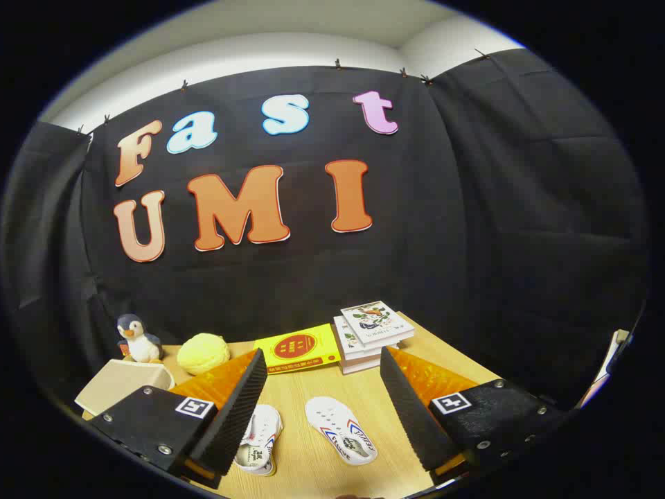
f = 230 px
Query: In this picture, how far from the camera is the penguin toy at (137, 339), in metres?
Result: About 0.487 m from the camera.
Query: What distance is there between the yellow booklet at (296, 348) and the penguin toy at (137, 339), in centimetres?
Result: Roughly 55.7 cm in a straight line.
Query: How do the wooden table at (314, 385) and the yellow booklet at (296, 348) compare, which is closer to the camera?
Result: The wooden table is the nearer one.
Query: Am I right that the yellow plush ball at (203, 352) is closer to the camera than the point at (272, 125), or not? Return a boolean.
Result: True
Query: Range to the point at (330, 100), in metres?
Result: Roughly 0.835 m.
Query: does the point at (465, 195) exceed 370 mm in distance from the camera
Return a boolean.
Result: True
